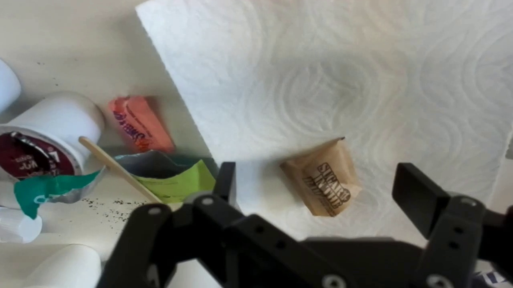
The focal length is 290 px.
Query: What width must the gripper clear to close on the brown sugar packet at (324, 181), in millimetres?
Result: 43 mm
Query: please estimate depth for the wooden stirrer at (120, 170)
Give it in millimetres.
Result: 176 mm
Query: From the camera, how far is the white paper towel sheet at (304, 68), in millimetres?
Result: 164 mm
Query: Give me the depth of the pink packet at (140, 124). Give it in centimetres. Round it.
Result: 19 cm
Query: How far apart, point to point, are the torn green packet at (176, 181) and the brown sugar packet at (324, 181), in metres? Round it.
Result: 0.10 m
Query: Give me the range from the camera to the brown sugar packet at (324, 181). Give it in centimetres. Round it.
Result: 20 cm
